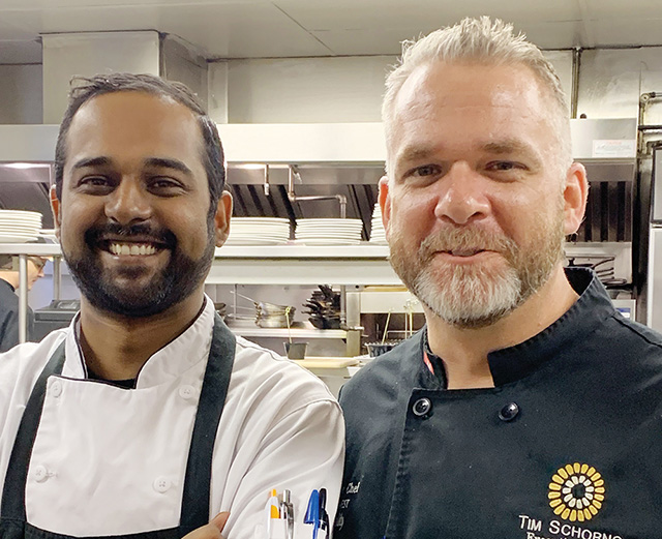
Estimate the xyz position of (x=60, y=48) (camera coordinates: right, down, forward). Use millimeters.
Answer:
(-1650, -1350, 4539)

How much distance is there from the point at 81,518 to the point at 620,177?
3.61 metres

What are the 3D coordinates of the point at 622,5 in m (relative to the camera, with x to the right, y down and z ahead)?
(1.50, -1.35, 3.82)

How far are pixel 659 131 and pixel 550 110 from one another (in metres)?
3.56

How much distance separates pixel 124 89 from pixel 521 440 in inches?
39.4

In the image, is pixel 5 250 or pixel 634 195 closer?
pixel 5 250

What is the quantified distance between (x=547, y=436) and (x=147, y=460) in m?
0.70

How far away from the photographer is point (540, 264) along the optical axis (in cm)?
127

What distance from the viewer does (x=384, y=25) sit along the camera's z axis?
423 centimetres

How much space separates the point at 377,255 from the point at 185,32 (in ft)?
6.66

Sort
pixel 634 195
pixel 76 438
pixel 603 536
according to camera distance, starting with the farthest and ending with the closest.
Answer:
pixel 634 195 > pixel 76 438 > pixel 603 536

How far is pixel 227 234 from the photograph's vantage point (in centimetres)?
159

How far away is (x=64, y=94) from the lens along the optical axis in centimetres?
451

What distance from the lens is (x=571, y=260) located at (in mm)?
4418

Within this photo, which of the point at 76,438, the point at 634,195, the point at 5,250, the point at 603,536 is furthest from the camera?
the point at 634,195

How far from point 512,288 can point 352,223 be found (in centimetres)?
229

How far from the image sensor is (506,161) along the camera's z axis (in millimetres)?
1262

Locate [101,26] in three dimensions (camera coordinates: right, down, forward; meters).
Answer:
(-1.35, -1.43, 4.38)

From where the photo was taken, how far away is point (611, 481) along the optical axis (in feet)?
3.76

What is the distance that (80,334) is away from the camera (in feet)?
5.02

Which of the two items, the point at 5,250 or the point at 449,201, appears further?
the point at 5,250

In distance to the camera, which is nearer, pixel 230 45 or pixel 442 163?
pixel 442 163

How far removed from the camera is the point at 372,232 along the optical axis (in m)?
3.48
